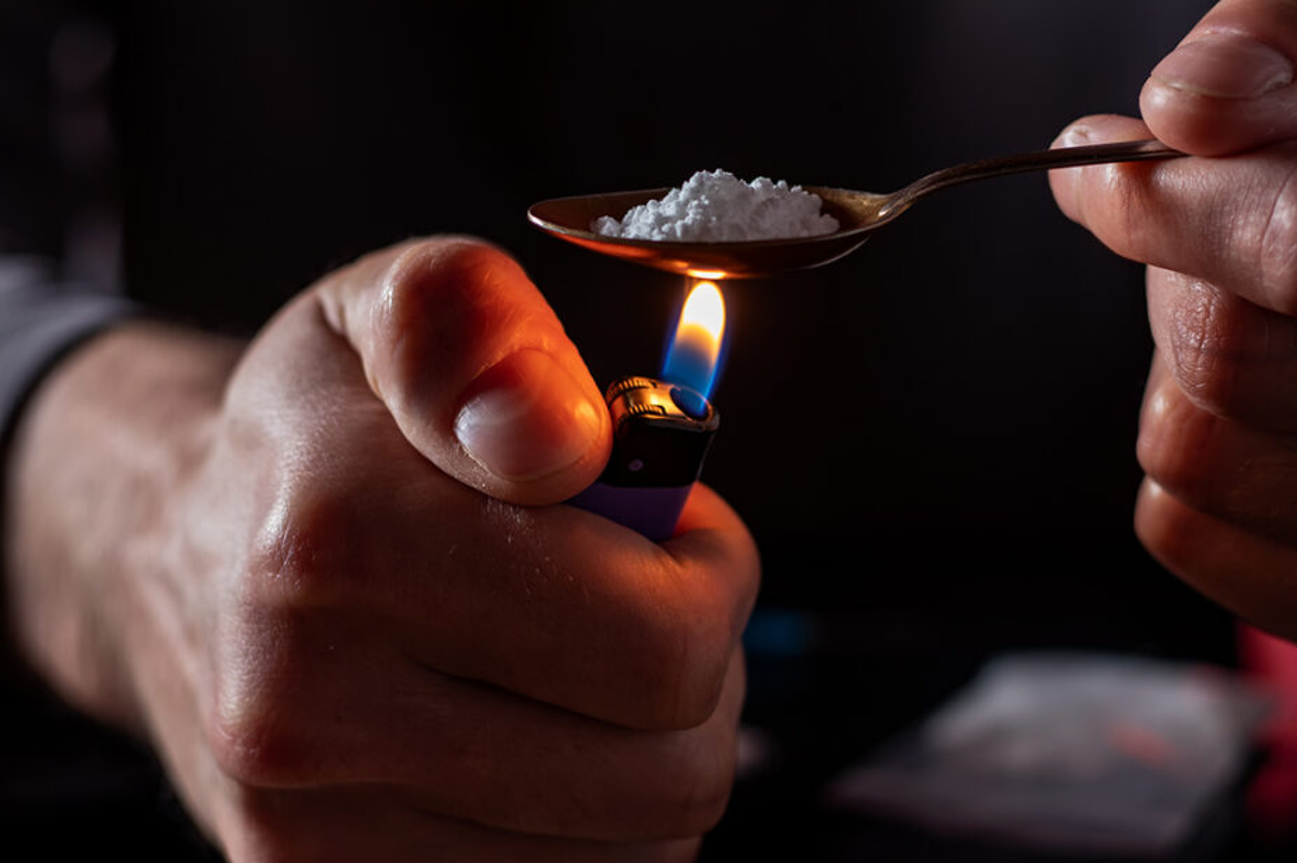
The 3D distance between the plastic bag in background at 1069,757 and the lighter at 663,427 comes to 6.6in.
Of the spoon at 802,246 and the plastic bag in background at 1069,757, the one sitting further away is the plastic bag in background.
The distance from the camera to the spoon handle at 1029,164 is 8.0in.
